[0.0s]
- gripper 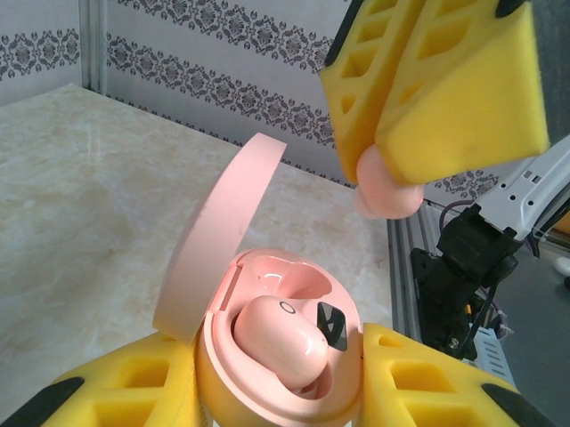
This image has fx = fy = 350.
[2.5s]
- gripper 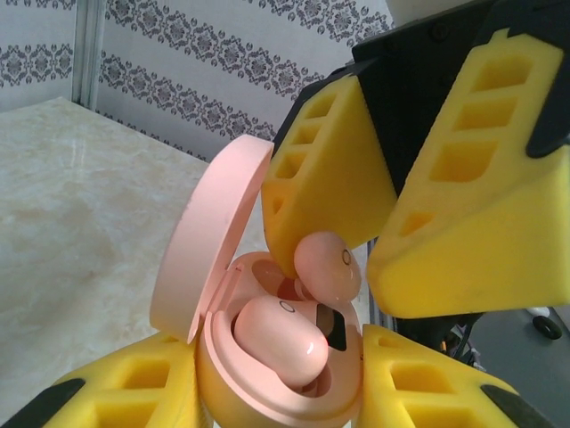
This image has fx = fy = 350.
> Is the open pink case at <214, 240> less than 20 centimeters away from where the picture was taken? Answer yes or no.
yes
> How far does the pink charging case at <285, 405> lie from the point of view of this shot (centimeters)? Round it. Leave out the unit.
7
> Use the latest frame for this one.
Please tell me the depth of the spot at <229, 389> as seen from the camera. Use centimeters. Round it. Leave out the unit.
7
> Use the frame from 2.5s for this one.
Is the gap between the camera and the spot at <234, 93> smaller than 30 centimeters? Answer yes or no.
no
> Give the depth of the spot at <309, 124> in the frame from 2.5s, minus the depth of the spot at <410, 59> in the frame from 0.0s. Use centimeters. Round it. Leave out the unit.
3
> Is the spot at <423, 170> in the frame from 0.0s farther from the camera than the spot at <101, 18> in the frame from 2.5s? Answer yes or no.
no
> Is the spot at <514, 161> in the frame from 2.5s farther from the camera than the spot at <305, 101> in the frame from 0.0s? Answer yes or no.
no
